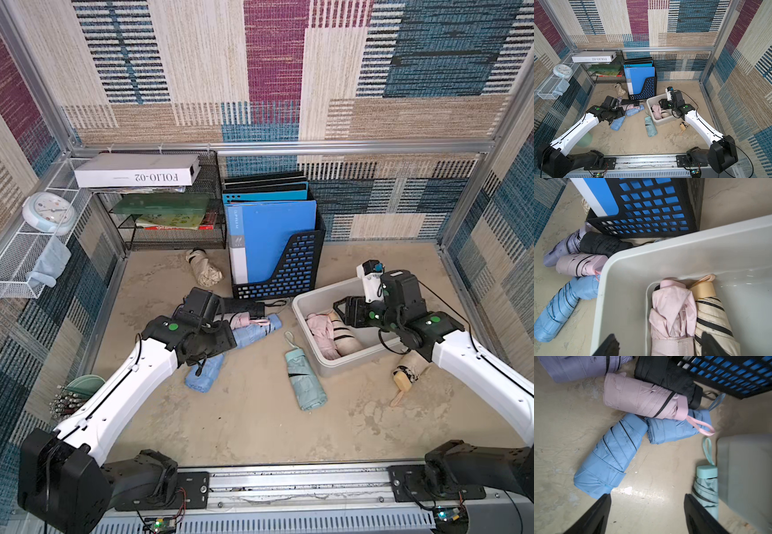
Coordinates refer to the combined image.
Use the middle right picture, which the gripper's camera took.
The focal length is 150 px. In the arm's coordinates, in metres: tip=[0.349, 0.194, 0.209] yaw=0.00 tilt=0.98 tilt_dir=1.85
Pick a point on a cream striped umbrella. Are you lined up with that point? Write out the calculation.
Cream striped umbrella: at (714, 318)
Going straight down, the gripper lands at: (697, 340)
Offset right in the image ≈ 0.030 m
Offset up in the image ≈ 0.028 m
Image right, in the arm's axes = (cos(yaw), sin(yaw)) = (cos(0.00), sin(0.00)) = (1.000, 0.000)
Image up, in the arm's axes = (-sin(yaw), cos(yaw)) = (0.000, 1.000)
Move = offset right × image right + offset up × image up = 0.030 × (1.000, 0.000) + 0.028 × (0.000, 1.000) = (0.030, 0.028) m
Goal = tip + move = (0.349, 0.194) + (0.030, 0.028) = (0.379, 0.222) m
Length of the move = √(0.030² + 0.028²) = 0.041 m
Lined up (within 0.02 m)? 0.041 ≥ 0.02, so no
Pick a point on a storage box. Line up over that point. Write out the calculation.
Storage box: at (723, 237)
Going straight down, the gripper lands at: (697, 340)
Offset right in the image ≈ 0.054 m
Offset up in the image ≈ 0.096 m
Image right, in the arm's axes = (cos(yaw), sin(yaw)) = (cos(0.00), sin(0.00)) = (1.000, 0.000)
Image up, in the arm's axes = (-sin(yaw), cos(yaw)) = (0.000, 1.000)
Move = offset right × image right + offset up × image up = 0.054 × (1.000, 0.000) + 0.096 × (0.000, 1.000) = (0.054, 0.096) m
Goal = tip + move = (0.349, 0.194) + (0.054, 0.096) = (0.403, 0.290) m
Length of the move = √(0.054² + 0.096²) = 0.110 m
Lined up before moving (within 0.02 m)? 0.110 ≥ 0.02, so no
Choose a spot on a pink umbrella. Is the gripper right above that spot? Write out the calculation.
Pink umbrella: at (672, 311)
Going straight down, the gripper lands at: (697, 340)
Offset right in the image ≈ -0.028 m
Offset up in the image ≈ 0.036 m
Image right, in the arm's axes = (cos(yaw), sin(yaw)) = (cos(0.00), sin(0.00)) = (1.000, 0.000)
Image up, in the arm's axes = (-sin(yaw), cos(yaw)) = (0.000, 1.000)
Move = offset right × image right + offset up × image up = -0.028 × (1.000, 0.000) + 0.036 × (0.000, 1.000) = (-0.028, 0.036) m
Goal = tip + move = (0.349, 0.194) + (-0.028, 0.036) = (0.321, 0.230) m
Length of the move = √((-0.028)² + 0.036²) = 0.046 m
Lined up (within 0.02 m)? 0.046 ≥ 0.02, so no
